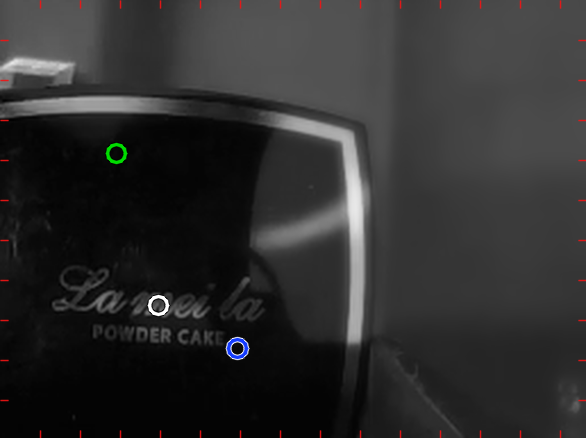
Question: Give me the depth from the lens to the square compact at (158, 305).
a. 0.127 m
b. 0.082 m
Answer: a

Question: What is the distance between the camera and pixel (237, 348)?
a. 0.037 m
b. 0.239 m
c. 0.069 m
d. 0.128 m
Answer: d

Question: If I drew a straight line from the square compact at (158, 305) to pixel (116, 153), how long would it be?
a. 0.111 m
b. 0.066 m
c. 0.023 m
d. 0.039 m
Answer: c

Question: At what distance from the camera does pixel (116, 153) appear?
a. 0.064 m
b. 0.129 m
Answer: b

